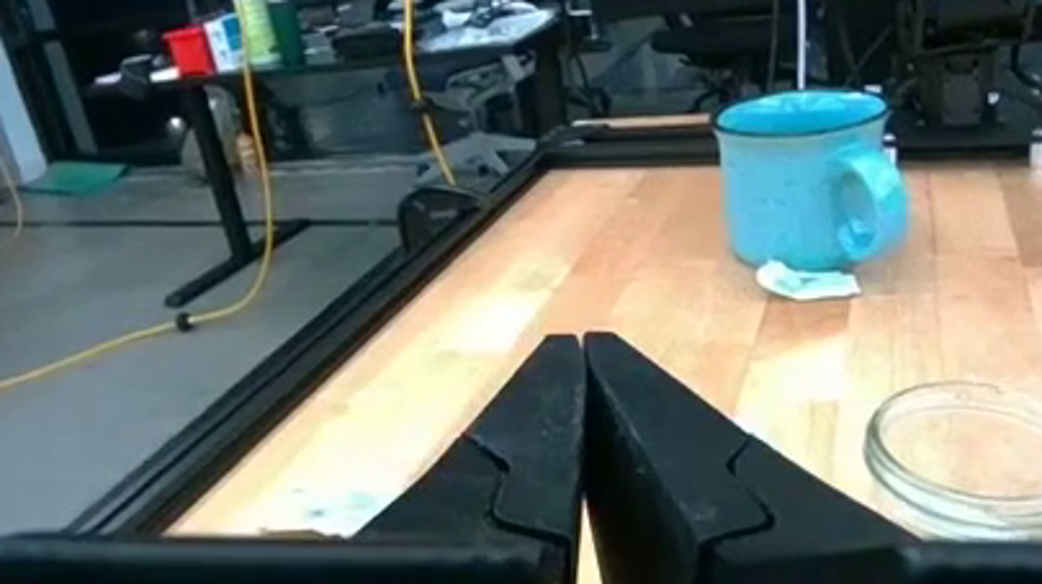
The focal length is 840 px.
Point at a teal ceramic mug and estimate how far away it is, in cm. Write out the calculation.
Position in the image: (816, 207)
Edge pixels: (724, 192), (895, 170)
Size in the image = √((895 − 724)² + (192 − 170)²) = 172 px
Actual size ≈ 10.2 cm
Depth = focal length × actual size / size in the image = 840 × 10.2 / 172 = 49.8 cm
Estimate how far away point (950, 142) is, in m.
0.66
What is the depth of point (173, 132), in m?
4.22
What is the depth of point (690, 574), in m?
0.07
